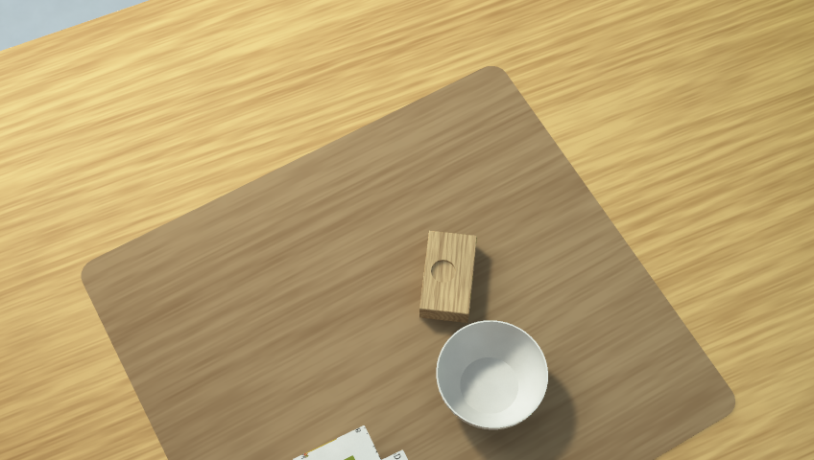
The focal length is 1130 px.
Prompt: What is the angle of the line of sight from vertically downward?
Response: 24°

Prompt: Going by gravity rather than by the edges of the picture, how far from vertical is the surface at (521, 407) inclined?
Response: 41°

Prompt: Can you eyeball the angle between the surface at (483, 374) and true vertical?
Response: 90°

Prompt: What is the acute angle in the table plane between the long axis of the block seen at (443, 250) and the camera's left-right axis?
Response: 83°

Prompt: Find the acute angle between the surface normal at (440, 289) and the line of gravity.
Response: 0°

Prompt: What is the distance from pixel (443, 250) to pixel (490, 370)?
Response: 10.5 cm

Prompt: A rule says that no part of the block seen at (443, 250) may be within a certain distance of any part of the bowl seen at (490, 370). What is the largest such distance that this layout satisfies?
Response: 1.5 cm

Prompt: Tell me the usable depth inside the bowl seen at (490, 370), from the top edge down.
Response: 3.3 cm

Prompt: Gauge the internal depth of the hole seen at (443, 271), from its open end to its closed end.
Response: 0.3 cm

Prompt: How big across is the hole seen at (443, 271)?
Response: 2.0 cm

